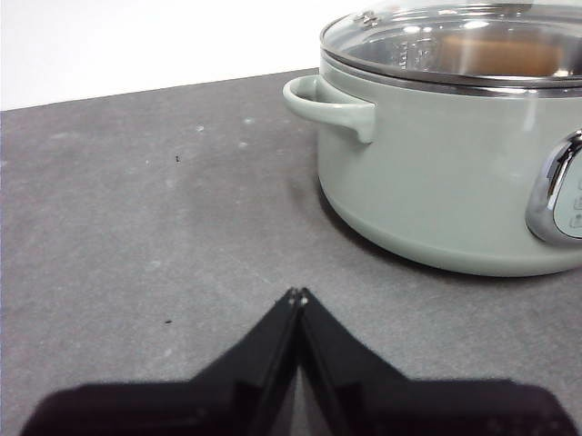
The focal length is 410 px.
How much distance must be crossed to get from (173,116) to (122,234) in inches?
10.85

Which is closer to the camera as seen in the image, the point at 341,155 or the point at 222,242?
the point at 341,155

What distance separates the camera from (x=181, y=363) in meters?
0.24

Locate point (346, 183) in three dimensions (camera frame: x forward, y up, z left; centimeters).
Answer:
(28.6, 2.4, -3.4)

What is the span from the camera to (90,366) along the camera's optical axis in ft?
0.81

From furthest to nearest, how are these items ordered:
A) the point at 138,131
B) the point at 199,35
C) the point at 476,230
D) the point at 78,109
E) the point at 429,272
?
the point at 199,35, the point at 78,109, the point at 138,131, the point at 429,272, the point at 476,230

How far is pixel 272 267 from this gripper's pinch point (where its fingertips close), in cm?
17.7

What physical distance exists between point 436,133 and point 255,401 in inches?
7.39

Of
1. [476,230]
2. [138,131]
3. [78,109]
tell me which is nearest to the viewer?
[476,230]

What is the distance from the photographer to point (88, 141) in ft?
1.72

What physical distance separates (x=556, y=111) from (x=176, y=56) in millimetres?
620

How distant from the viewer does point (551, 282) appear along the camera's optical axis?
0.909ft

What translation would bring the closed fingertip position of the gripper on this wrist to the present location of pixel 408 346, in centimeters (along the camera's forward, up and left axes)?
(11.1, -4.9, -6.6)

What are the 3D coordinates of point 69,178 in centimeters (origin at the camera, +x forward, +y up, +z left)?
(44.4, 4.3, 24.4)

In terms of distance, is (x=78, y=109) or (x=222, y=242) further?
(x=78, y=109)

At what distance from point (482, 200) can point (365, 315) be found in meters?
0.10

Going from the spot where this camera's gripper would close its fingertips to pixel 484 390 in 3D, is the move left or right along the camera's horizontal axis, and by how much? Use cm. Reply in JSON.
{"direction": "right", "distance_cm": 2.5}

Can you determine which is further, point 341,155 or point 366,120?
point 341,155

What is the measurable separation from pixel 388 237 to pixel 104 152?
376 millimetres

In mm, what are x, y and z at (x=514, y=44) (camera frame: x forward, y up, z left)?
(367, 154, -191)

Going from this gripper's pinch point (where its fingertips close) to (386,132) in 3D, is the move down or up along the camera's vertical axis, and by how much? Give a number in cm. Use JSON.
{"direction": "up", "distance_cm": 7.7}

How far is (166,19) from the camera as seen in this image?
0.65 meters

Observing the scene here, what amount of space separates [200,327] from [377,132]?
6.50 inches

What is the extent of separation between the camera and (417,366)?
0.23 meters

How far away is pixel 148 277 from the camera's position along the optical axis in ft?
1.01

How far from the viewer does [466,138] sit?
0.703 feet

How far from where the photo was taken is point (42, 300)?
29.6 centimetres
